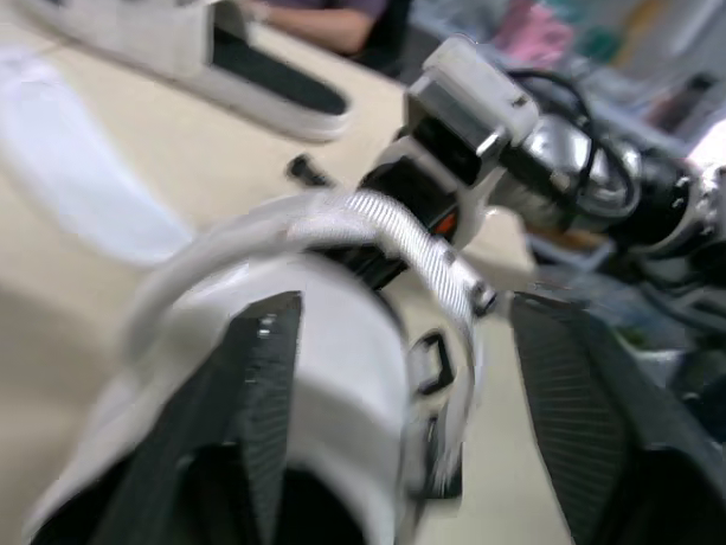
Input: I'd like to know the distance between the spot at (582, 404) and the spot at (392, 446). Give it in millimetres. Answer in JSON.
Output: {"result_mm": 49}
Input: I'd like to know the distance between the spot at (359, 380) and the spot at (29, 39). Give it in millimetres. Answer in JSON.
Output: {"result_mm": 327}
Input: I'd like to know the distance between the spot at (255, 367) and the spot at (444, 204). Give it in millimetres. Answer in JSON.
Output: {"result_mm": 148}
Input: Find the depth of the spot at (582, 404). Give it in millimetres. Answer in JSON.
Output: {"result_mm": 70}
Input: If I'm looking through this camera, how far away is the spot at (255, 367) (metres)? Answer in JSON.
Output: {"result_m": 0.071}
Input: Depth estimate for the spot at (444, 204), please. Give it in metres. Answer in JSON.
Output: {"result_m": 0.202}
